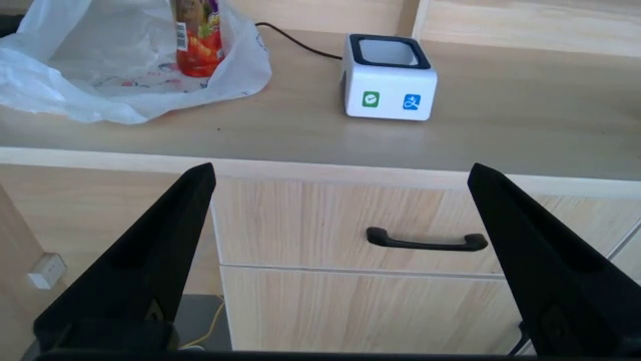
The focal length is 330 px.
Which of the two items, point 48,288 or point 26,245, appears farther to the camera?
point 48,288

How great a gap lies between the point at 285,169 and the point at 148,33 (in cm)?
40.6

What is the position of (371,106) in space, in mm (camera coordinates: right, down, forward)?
(54, -93, 371)

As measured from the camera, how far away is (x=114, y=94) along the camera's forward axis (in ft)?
1.029

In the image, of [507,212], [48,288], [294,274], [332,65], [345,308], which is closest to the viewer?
[507,212]

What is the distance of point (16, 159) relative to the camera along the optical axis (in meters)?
0.295

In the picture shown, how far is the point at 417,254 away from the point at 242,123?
9.67 inches

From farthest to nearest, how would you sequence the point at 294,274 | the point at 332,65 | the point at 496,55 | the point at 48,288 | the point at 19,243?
the point at 48,288 → the point at 19,243 → the point at 496,55 → the point at 332,65 → the point at 294,274

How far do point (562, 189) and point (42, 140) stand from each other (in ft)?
1.623

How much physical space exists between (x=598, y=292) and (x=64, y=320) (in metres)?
0.114

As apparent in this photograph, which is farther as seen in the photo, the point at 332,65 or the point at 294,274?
the point at 332,65

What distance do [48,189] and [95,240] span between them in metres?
0.221

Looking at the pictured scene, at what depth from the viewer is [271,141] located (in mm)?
328

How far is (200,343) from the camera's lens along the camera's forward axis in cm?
109.5

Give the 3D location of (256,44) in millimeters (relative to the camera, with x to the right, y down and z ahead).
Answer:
(-90, -197, 445)

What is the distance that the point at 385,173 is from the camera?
30.8 centimetres

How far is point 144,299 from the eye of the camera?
0.076 meters

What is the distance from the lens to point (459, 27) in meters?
0.698

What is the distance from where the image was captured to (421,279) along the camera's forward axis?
0.413 meters

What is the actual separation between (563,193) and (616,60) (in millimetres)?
608

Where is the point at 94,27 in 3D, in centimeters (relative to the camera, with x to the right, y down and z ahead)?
(-32.4, -22.9, 46.0)

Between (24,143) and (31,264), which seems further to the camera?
(31,264)

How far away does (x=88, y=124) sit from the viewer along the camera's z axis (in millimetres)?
327
